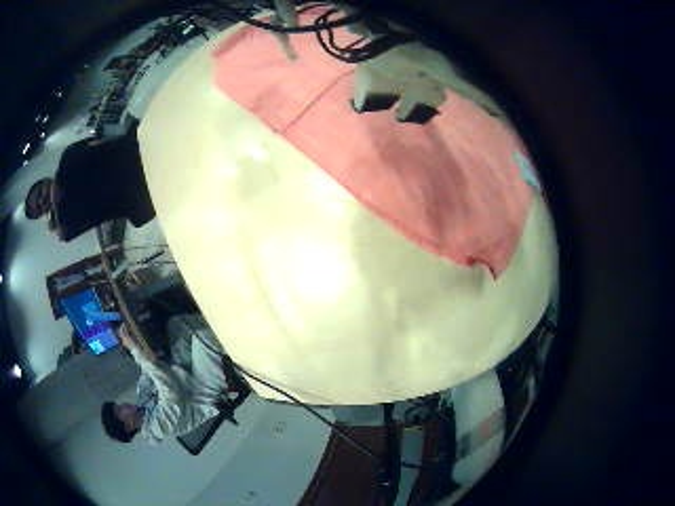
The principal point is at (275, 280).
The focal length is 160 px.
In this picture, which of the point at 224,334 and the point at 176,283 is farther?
the point at 176,283

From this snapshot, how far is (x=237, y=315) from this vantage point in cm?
23.3

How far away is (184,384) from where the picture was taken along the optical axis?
2.588 ft

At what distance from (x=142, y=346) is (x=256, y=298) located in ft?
2.99

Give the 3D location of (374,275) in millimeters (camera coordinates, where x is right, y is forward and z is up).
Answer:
(89, 127, 5)

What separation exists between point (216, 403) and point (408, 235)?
1224mm

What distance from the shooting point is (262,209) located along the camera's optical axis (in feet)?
0.51

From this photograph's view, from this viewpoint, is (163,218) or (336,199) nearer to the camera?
(336,199)

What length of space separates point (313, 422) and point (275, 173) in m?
1.83

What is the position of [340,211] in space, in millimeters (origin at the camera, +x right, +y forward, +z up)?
(56, 122, 59)

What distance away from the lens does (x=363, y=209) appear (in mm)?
113

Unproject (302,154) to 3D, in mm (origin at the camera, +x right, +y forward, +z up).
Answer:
(24, 116, 112)

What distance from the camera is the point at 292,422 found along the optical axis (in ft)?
4.10

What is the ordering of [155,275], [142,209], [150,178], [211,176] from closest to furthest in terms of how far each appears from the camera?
1. [211,176]
2. [150,178]
3. [142,209]
4. [155,275]

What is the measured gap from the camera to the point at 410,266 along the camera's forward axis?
0.11 metres

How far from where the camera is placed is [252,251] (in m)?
0.18

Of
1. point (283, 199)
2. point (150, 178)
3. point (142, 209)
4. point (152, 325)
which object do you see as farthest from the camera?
point (152, 325)

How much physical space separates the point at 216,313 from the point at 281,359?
0.13 metres

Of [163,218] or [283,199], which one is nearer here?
[283,199]

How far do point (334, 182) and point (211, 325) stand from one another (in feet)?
0.96

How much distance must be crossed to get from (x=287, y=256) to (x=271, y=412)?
2032 millimetres

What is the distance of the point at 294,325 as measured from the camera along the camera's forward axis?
19.0 centimetres

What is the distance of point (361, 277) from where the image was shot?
0.438 ft
